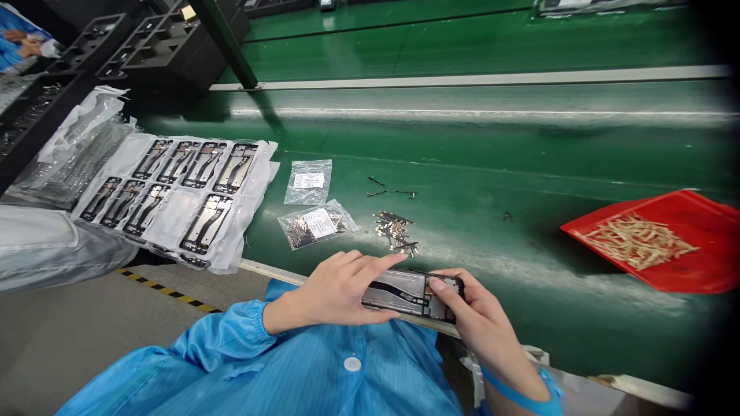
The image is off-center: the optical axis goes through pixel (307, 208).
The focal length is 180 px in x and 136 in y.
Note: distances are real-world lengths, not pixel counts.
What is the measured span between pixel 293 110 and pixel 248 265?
58.2 centimetres

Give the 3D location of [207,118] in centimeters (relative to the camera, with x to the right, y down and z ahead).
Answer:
(-38.5, -46.1, 69.8)

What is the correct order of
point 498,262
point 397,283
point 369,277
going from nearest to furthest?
point 369,277 < point 397,283 < point 498,262

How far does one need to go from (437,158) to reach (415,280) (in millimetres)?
338

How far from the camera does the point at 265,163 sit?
0.429 meters

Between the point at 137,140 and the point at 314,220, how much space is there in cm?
61.1

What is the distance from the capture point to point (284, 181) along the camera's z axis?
1.477 ft

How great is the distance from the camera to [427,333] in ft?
1.319

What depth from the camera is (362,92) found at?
0.507 meters

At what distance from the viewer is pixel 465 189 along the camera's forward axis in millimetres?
358

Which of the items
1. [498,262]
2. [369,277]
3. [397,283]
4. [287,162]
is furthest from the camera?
[287,162]

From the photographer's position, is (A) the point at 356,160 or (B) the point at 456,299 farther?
(A) the point at 356,160

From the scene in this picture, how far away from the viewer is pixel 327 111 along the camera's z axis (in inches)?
19.84

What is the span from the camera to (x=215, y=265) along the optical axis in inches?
14.84

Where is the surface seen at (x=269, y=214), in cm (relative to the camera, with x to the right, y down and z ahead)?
(-9.0, 2.0, 42.8)

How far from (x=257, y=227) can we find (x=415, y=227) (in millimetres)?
337

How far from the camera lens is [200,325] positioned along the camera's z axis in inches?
11.27

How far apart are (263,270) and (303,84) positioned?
0.720 metres

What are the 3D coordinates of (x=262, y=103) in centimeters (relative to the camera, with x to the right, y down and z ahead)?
(-15.2, -47.9, 62.2)

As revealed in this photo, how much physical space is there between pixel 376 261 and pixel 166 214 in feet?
1.590

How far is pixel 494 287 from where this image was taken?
0.299 metres

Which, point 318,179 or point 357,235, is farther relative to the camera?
point 318,179
